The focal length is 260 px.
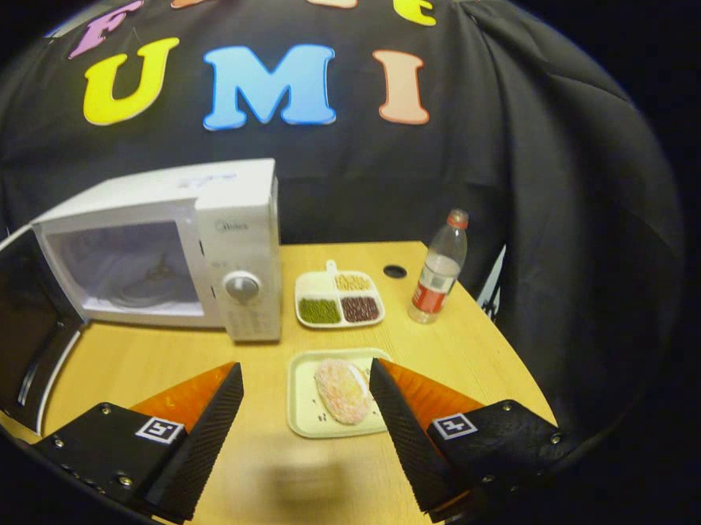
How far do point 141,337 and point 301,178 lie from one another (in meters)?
0.56

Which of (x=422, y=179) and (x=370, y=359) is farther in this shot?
(x=422, y=179)

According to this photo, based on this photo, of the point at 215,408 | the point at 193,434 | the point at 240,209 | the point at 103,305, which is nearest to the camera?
the point at 193,434

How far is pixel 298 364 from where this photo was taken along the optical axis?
1.091 feet

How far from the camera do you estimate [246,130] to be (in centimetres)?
51.1

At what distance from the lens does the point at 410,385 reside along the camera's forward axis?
0.12 meters

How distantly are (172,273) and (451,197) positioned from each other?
0.81m

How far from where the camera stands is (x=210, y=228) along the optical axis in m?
0.23

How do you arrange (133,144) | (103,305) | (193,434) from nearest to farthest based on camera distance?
1. (193,434)
2. (103,305)
3. (133,144)

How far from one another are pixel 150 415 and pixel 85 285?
469 mm

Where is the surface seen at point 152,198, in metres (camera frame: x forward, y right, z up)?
(0.220, -0.227, 0.086)

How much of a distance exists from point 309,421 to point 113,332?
377 mm

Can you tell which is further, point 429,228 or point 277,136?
point 429,228

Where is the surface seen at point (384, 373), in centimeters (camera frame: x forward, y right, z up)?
(12.7, 2.1, -6.9)

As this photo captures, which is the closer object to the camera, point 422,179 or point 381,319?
point 381,319

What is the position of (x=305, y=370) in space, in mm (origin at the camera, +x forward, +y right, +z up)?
(327, -58, -175)

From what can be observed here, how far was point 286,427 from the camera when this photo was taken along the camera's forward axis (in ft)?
0.79

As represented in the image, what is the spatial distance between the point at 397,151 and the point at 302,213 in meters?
0.34

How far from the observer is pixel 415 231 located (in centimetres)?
79.4

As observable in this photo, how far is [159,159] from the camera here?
0.46 m

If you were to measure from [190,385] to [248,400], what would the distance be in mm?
223

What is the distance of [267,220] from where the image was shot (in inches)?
9.54

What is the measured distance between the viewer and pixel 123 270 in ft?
1.21
